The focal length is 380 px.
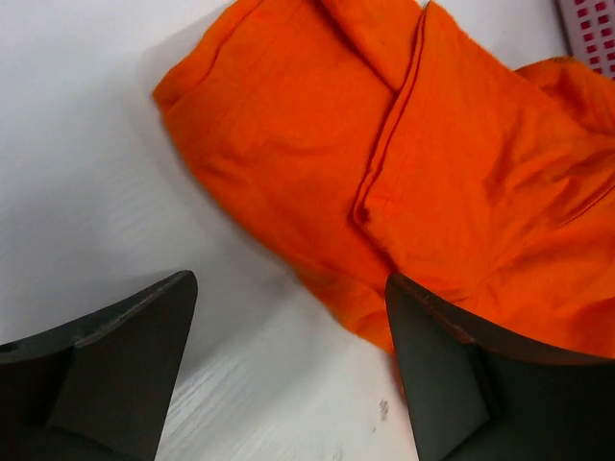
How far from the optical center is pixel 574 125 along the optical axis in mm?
256

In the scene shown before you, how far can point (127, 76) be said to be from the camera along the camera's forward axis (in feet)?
0.436

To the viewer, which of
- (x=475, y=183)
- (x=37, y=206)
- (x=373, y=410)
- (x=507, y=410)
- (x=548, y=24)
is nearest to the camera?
(x=507, y=410)

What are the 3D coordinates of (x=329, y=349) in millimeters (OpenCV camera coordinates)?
(13, 56, 185)

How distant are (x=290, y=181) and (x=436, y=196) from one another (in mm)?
94

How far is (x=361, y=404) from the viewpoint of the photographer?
0.199 metres

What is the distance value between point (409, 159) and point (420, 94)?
0.129 feet

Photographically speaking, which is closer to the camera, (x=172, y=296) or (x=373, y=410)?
(x=172, y=296)

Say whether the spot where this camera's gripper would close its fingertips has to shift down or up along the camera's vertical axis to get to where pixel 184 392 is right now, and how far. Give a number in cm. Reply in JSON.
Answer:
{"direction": "down", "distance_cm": 4.4}

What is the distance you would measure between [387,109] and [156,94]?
0.405 feet

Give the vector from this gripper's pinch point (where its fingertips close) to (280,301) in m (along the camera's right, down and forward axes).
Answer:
(-0.005, 0.012, 0.020)

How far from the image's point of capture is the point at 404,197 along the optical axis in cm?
20.4

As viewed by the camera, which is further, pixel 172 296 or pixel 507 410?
pixel 172 296

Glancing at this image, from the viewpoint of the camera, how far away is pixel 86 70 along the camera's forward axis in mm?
126

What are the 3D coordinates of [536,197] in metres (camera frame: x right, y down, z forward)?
(0.153, -0.026, 0.244)

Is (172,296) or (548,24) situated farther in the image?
(548,24)

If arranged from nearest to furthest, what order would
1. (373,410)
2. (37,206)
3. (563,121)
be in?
(37,206)
(373,410)
(563,121)

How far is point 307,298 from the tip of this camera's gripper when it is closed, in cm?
3.2

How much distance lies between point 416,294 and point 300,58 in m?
0.123

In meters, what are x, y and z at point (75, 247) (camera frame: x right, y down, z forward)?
(-0.076, 0.004, 0.125)

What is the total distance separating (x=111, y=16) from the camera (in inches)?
5.12

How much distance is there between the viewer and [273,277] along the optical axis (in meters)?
0.168

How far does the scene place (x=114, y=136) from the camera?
131mm

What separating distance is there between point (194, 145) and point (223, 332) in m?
0.076

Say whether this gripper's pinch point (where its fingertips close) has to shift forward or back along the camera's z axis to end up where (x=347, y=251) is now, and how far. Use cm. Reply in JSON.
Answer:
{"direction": "forward", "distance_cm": 3.8}

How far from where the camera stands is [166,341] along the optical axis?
12.1cm

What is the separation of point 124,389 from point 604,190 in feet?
0.966
